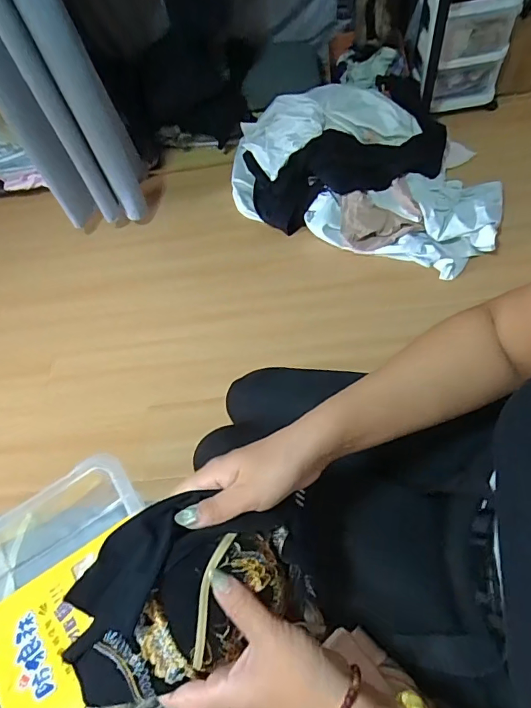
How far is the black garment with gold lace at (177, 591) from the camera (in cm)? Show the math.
Edge pixels: (62, 656), (276, 547)
Actual size: about 18.4 cm
Size in the image = sqrt((276 - 62)^2 + (656 - 547)^2) = 240 px
Focal length: about 450 px
Depth = focal length * actual size / size in the image = 450 * 18.4 / 240 = 34.5 cm
